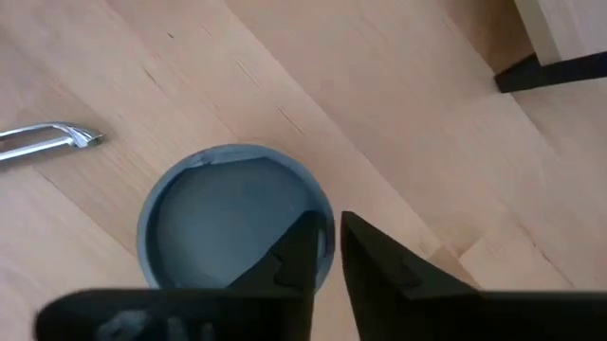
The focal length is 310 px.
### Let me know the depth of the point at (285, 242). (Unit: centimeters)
Approximately 7.5 cm

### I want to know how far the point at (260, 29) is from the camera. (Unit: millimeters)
Approximately 173 mm

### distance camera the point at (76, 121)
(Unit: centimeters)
Approximately 17.1 cm

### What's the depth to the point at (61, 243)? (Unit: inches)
Approximately 7.1 in

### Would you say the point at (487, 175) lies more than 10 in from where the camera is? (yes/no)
No

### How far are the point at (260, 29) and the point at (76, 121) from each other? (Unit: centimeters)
Approximately 11.6 cm

